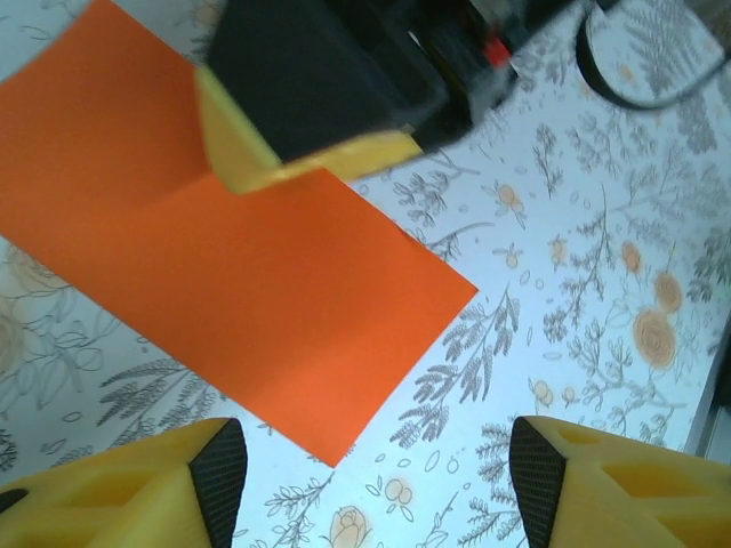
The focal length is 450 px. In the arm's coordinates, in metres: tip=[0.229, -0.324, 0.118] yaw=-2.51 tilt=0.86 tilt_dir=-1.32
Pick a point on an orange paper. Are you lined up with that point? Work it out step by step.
Orange paper: at (286, 290)
Spot straight below the gripper: (278, 433)
Offset right in the image ≈ 0.000 m
Offset up in the image ≈ 0.061 m
Image right, in the arm's axes = (cos(yaw), sin(yaw)) = (cos(-2.51), sin(-2.51)) = (-0.807, -0.590)
Image up, in the arm's axes = (-sin(yaw), cos(yaw)) = (0.590, -0.807)
Move = offset right * image right + offset up * image up = 0.000 * (-0.807, -0.590) + 0.061 * (0.590, -0.807) = (0.036, -0.049) m
Target = tip + move = (0.229, -0.324) + (0.036, -0.049) = (0.265, -0.373) m
Distance to move = sqrt(0.036^2 + (-0.049)^2) = 0.061 m
Lined up (within 0.02 m)? 0.061 >= 0.02, so no
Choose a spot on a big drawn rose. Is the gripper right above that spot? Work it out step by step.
Big drawn rose: at (348, 530)
Spot straight below the gripper: (278, 433)
Offset right in the image ≈ 0.032 m
Offset up in the image ≈ -0.039 m
Image right, in the arm's axes = (cos(yaw), sin(yaw)) = (cos(-2.51), sin(-2.51)) = (-0.807, -0.590)
Image up, in the arm's axes = (-sin(yaw), cos(yaw)) = (0.590, -0.807)
Move = offset right * image right + offset up * image up = 0.032 * (-0.807, -0.590) + (-0.039) * (0.590, -0.807) = (-0.049, 0.013) m
Target = tip + move = (0.229, -0.324) + (-0.049, 0.013) = (0.180, -0.311) m
Distance to move = sqrt((-0.049)^2 + 0.013^2) = 0.051 m
Lined up (within 0.02 m)? 0.051 >= 0.02, so no
